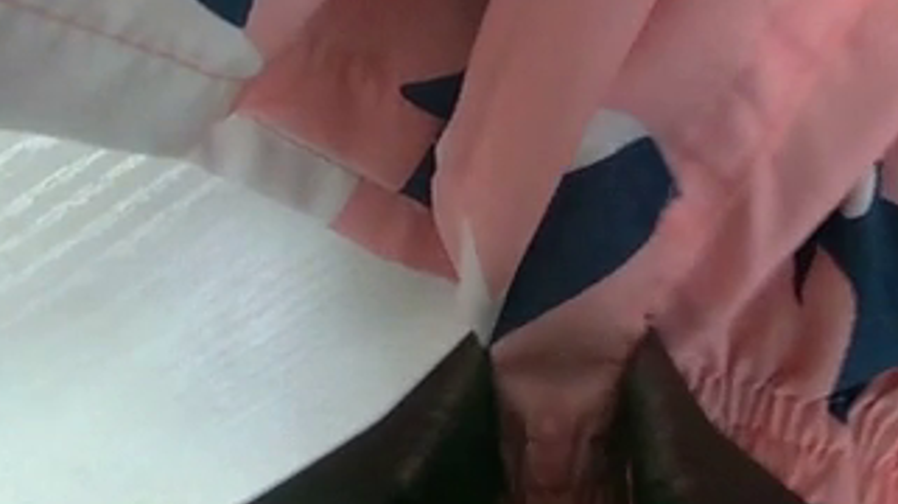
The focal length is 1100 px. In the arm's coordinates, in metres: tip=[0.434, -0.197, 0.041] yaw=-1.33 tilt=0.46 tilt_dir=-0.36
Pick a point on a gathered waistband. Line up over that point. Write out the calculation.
Gathered waistband: at (558, 429)
Going straight down, the gripper lands at: (559, 343)
Gap right in the image ≈ -0.005 m
Gap up in the image ≈ 0.000 m
Image right, in the arm's axes = (cos(yaw), sin(yaw)) = (cos(-1.33), sin(-1.33)) = (0.238, -0.971)
Image up, in the arm's axes = (-sin(yaw), cos(yaw)) = (0.971, 0.238)
Move = gap right · image right + gap up · image up = -0.005 · (0.238, -0.971) + 0.000 · (0.971, 0.238) = (-0.001, 0.005) m
New position = tip + move = (0.434, -0.197) + (-0.001, 0.005) = (0.433, -0.192) m
Distance to move = √((-0.001)² + 0.005²) = 0.005 m
Lined up before the move (within 0.02 m)? 0.005 < 0.02, so yes
